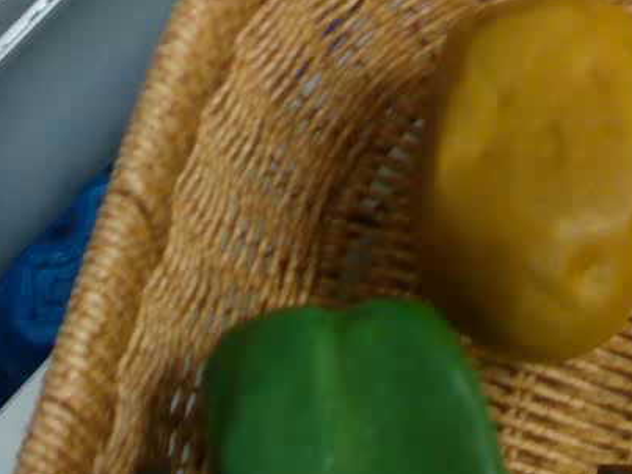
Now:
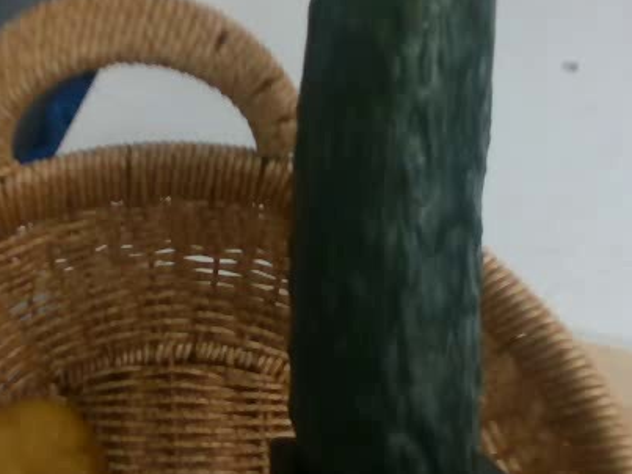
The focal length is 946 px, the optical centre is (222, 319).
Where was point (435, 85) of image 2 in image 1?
out of view
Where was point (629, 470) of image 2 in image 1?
out of view
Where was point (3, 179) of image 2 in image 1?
out of view
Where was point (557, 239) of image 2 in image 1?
out of view
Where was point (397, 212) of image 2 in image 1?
out of view
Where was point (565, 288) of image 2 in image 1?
out of view
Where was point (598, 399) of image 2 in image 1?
out of view
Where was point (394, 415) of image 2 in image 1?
out of view
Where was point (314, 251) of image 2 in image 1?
out of view
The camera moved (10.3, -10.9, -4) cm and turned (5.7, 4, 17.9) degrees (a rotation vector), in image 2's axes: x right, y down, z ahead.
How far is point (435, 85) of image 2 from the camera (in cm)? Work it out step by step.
Match in image 1: out of view, so can't triangulate
Depth ~ 13.2 cm
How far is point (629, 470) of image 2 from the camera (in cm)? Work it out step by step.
Match in image 1: out of view, so can't triangulate
Depth ~ 24.1 cm
